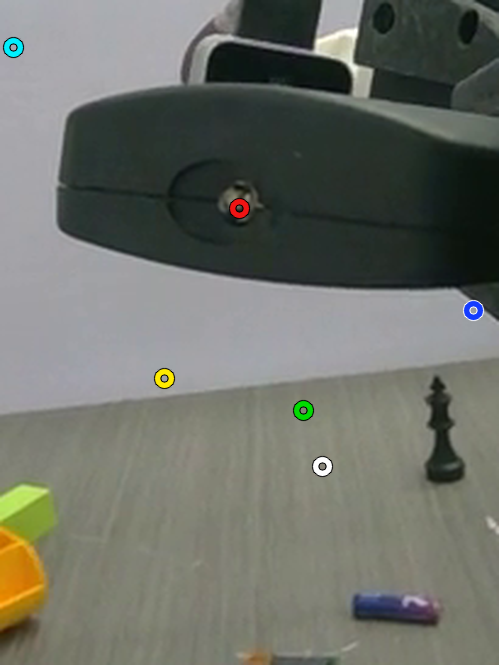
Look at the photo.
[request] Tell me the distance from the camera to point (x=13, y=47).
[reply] 82.6 cm.
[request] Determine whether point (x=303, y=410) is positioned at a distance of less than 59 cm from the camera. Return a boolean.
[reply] False
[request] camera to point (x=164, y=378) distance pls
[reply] 88.8 cm from the camera.
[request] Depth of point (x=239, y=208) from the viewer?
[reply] That's 7.7 cm.
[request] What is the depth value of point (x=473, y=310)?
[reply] I'd estimate 87.0 cm.
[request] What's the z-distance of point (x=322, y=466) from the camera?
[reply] About 70.7 cm from the camera.
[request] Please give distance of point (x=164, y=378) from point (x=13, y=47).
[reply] My estimate is 29.3 cm.
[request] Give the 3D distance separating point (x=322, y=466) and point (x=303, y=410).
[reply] The distance is about 10.6 cm.
